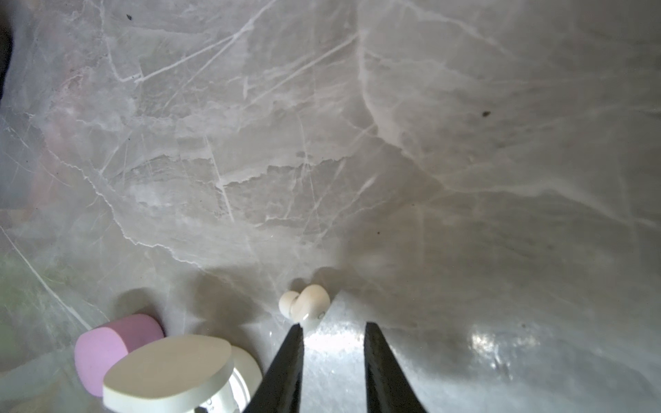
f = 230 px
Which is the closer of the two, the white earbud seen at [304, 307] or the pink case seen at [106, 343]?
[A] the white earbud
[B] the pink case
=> [A]
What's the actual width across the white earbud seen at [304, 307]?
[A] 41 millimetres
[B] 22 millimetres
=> [B]
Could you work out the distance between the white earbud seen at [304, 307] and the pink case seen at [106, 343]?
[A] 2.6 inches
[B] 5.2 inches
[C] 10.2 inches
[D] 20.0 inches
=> [B]
